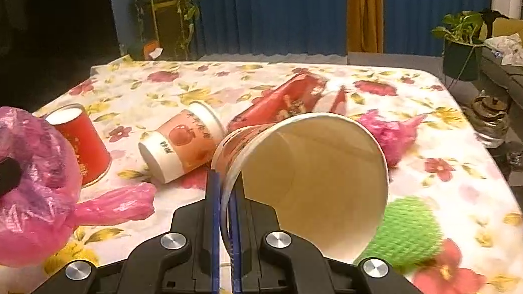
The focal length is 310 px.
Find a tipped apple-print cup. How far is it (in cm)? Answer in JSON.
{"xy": [182, 147], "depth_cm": 31.0}
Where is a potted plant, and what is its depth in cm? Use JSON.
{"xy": [460, 46], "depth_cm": 90.4}
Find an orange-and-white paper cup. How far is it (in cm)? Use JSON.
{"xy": [315, 178], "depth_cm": 15.3}
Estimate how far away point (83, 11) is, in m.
1.508
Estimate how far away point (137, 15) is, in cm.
217.9
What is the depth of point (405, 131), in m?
0.302
